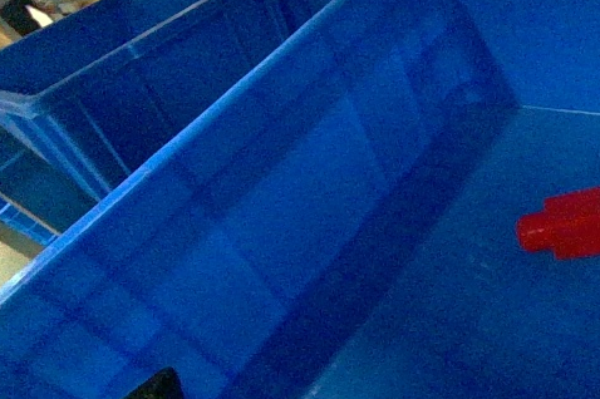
How far do I need to slide sideways to line up with the block @ (570, 225)?
1. 12.1 centimeters left 2. 12.1 centimeters right
-> 2.
What's the approach-axis offset to the block @ (570, 225) from the fingertips?
1. 43.3 centimeters 2. 19.4 centimeters 3. 29.0 centimeters
-> 2.
